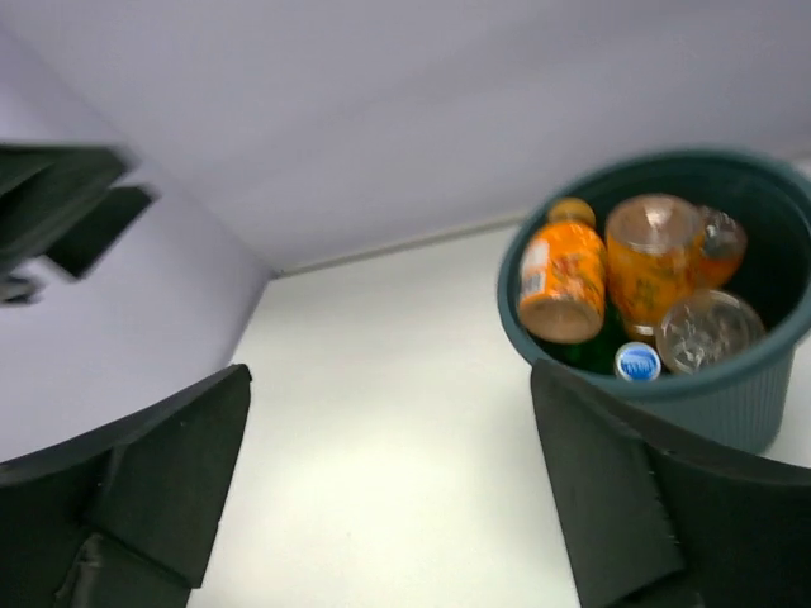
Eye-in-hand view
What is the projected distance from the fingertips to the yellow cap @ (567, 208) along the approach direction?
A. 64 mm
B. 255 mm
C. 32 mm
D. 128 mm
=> B
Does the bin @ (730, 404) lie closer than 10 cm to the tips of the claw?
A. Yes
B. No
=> B
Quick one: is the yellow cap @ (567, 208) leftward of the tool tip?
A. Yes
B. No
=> B
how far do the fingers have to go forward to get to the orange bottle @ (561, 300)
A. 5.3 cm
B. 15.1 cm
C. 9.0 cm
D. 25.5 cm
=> B
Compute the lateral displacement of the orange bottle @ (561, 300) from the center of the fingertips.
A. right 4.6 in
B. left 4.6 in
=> A
